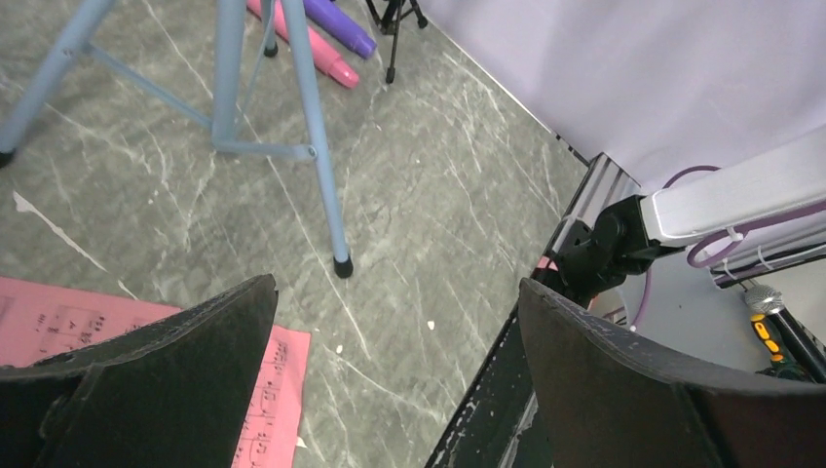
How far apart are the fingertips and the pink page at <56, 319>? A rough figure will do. About 33 cm
